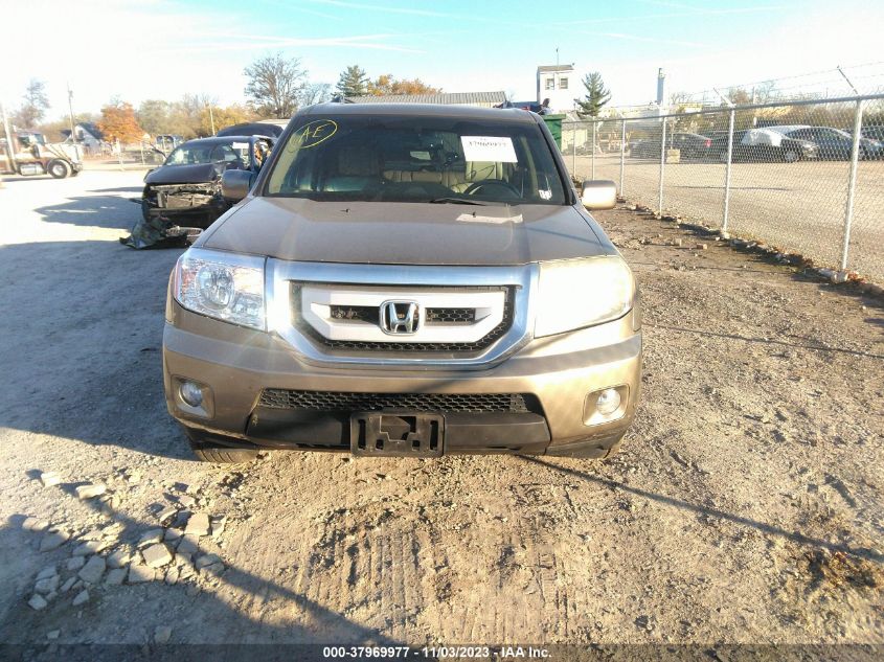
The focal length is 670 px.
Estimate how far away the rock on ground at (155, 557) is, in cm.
259.0
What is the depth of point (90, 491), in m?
3.075
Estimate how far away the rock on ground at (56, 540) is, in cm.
270.3
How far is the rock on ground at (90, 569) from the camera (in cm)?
251.8
